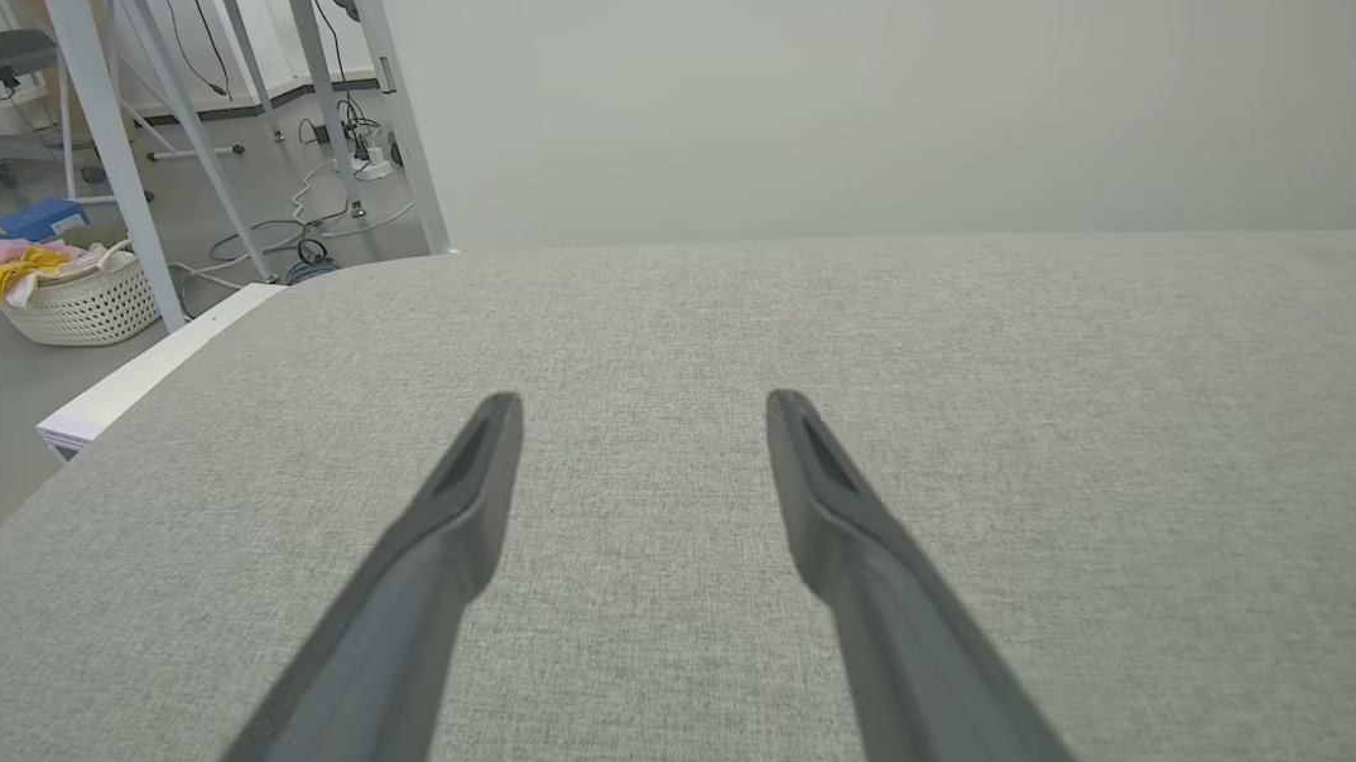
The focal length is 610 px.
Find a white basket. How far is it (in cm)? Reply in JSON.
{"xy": [89, 310], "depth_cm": 108.3}
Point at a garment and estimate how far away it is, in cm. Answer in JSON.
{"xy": [38, 260], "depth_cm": 112.1}
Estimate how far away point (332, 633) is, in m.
0.063
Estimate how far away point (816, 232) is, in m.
0.643
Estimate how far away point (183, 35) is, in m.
2.120
